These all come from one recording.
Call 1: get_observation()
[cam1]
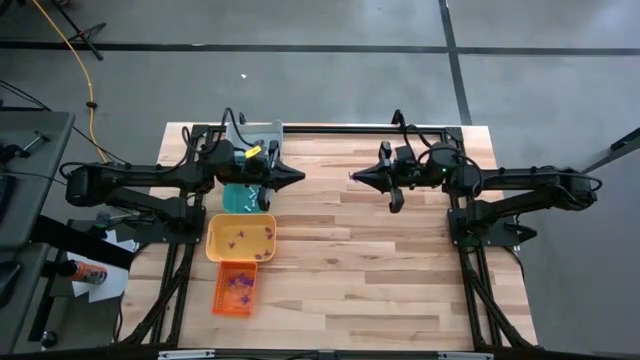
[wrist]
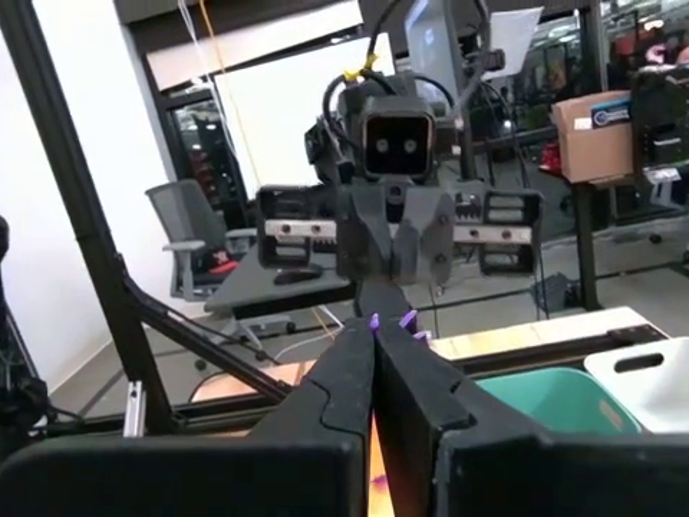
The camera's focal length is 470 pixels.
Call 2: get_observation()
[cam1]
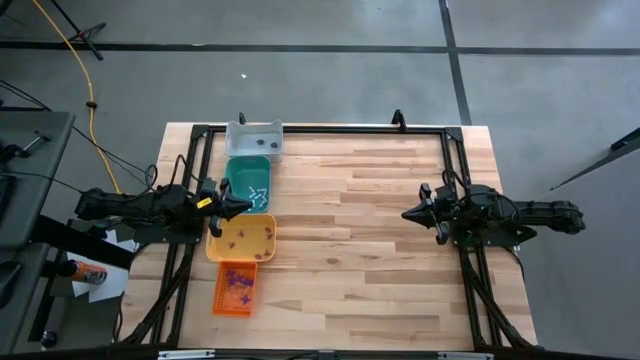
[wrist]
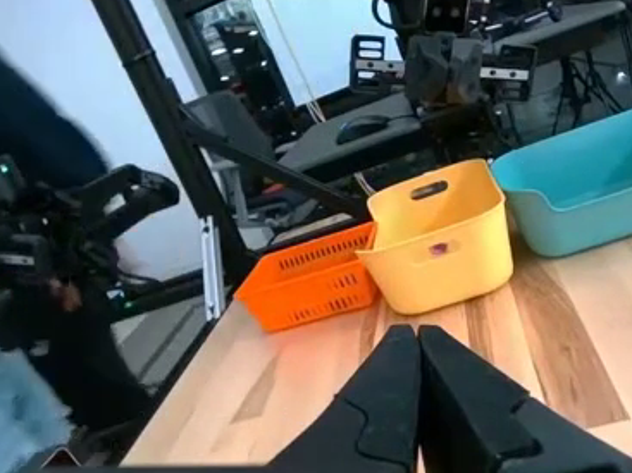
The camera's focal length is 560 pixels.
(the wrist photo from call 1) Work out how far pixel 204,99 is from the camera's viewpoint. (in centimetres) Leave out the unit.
339

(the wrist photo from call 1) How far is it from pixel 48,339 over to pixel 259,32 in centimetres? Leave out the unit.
241

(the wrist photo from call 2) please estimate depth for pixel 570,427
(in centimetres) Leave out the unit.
6

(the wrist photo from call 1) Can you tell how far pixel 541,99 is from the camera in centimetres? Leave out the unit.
336

